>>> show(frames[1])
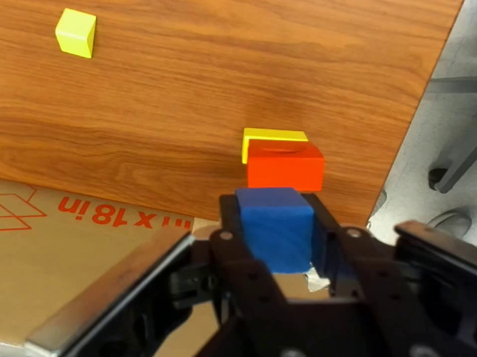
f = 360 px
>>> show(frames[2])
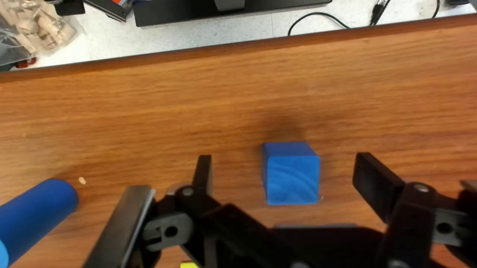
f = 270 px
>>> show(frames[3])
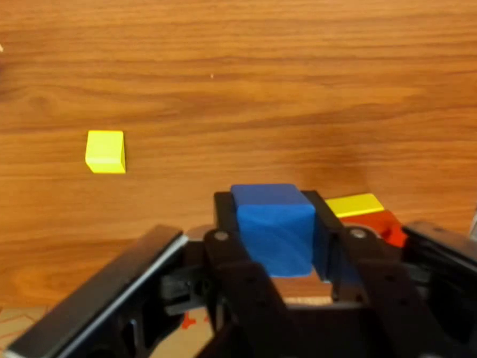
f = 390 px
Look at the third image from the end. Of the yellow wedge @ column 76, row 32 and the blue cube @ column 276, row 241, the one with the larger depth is the yellow wedge.
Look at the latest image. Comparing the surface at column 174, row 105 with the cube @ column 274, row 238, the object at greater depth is the surface at column 174, row 105.
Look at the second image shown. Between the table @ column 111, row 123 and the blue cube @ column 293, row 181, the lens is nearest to the blue cube.
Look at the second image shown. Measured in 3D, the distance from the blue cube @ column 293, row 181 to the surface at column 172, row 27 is 81 cm.
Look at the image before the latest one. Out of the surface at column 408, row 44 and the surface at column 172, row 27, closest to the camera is the surface at column 408, row 44.
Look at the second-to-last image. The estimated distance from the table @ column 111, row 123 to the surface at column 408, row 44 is 19 cm.
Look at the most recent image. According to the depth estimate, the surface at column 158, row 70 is 31 cm from the camera.
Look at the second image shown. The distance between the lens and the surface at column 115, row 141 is 18 cm.
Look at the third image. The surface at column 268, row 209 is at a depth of 15 cm.
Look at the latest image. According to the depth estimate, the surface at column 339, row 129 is 34 cm from the camera.
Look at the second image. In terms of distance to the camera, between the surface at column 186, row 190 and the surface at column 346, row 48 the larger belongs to the surface at column 346, row 48.
